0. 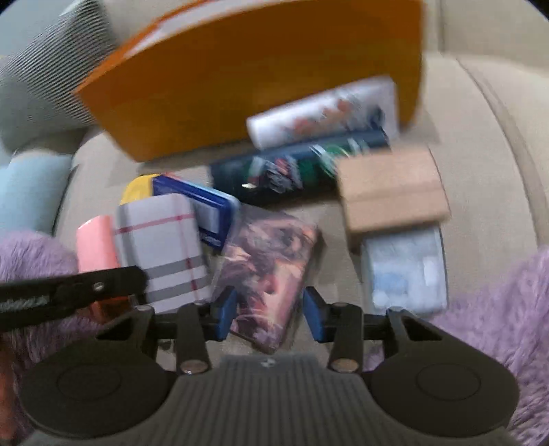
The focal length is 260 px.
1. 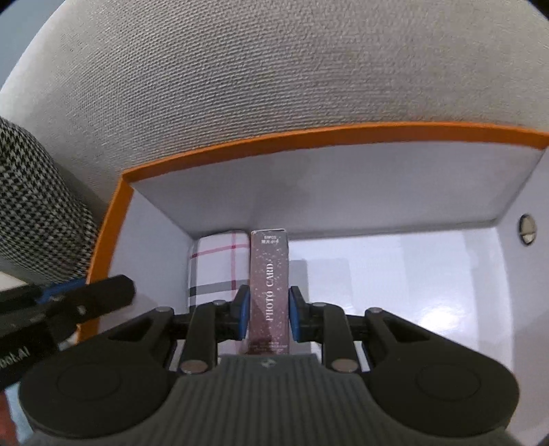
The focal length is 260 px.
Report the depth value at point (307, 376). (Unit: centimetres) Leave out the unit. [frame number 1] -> 5.1
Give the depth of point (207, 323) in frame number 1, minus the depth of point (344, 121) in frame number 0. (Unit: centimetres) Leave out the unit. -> -9.0
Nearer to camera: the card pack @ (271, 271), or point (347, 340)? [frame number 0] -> point (347, 340)
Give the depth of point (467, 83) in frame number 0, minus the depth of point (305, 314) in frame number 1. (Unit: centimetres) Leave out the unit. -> 9.5
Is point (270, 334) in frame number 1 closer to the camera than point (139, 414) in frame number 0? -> no
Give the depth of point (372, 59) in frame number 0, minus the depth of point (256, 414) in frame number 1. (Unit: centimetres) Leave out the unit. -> 9.1
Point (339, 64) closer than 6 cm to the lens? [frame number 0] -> no
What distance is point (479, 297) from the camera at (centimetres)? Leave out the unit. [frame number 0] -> 13.2
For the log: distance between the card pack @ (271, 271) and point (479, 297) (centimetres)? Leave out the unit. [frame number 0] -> 14.8
